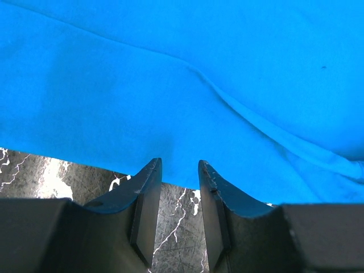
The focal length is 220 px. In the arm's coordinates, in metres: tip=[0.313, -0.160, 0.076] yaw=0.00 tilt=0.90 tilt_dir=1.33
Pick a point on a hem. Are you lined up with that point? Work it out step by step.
Hem: at (171, 181)
Where the gripper would land if lowered vertically: (162, 158)
Offset right in the image ≈ 0.009 m
Offset up in the image ≈ -0.022 m
Image right, in the arm's axes = (cos(yaw), sin(yaw)) = (cos(0.00), sin(0.00)) = (1.000, 0.000)
Image up, in the arm's axes = (-sin(yaw), cos(yaw)) = (0.000, 1.000)
Move = offset right × image right + offset up × image up = 0.009 × (1.000, 0.000) + (-0.022) × (0.000, 1.000) = (0.009, -0.022) m
Goal = tip + move = (0.313, -0.160) + (0.009, -0.022) = (0.322, -0.182) m
Distance to move = √(0.009² + (-0.022)²) = 0.024 m
Lined up (within 0.02 m)? 0.024 ≥ 0.02, so no
